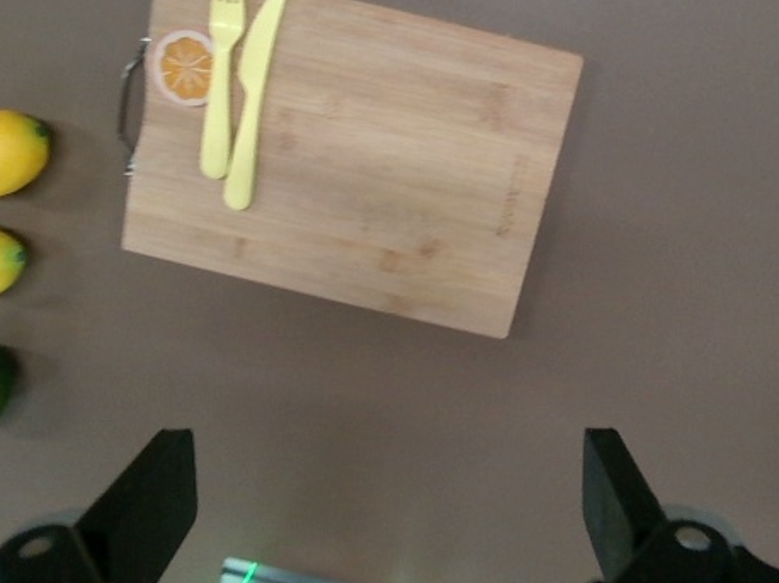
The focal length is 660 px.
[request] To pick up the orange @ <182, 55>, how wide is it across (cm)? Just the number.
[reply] 4.5
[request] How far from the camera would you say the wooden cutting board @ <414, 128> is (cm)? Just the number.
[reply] 51.4
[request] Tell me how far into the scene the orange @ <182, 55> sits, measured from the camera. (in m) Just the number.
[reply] 0.500
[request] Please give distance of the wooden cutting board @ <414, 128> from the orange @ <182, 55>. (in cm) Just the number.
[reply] 18.4
